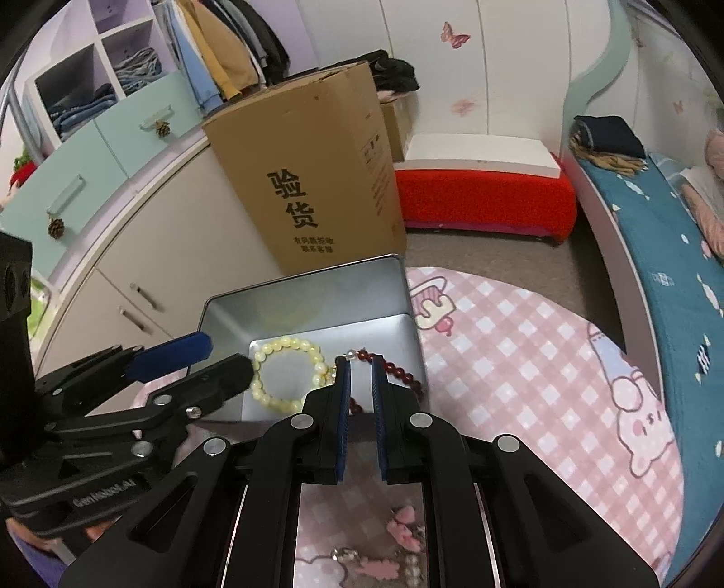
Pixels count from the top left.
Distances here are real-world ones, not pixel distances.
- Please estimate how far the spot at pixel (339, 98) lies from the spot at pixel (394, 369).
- About 617 millimetres, straight-line.
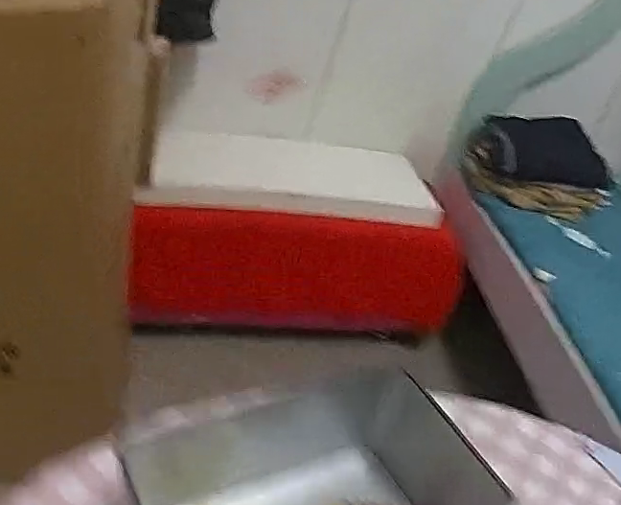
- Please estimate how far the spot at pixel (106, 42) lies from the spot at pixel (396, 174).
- About 934 millimetres, straight-line.
